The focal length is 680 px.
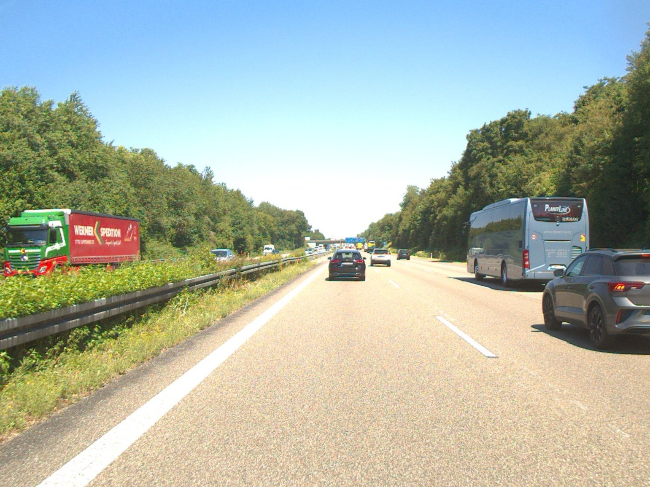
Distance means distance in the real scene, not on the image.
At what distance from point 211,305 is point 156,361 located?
26.0ft

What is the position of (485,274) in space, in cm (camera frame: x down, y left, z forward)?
(143, -775, 3263)

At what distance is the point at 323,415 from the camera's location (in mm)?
6323

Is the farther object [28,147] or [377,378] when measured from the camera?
[28,147]

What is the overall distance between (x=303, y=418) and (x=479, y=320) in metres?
9.08

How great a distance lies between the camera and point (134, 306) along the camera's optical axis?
39.1 feet

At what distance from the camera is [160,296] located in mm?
13607

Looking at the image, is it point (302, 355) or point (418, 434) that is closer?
point (418, 434)

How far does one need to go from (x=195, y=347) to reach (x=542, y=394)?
18.0ft

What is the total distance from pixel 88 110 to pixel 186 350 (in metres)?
75.5

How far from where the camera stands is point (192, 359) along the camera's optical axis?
31.0 ft

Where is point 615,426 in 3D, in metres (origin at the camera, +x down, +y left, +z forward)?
(1.53, -2.55, 5.86)

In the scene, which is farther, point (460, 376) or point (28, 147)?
point (28, 147)

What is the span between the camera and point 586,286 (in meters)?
11.4

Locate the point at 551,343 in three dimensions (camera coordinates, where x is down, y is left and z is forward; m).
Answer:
(1.58, -3.74, 11.08)

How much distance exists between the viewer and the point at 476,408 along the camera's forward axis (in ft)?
21.4

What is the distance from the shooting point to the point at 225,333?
12325 mm

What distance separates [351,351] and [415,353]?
954 mm

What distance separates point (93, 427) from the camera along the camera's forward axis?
5928 millimetres

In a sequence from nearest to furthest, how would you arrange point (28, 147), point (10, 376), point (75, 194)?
point (10, 376), point (28, 147), point (75, 194)

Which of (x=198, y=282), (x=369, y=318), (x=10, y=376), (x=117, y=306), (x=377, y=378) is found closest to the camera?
(x=10, y=376)

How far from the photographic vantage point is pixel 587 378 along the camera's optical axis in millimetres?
8110

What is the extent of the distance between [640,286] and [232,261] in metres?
17.4
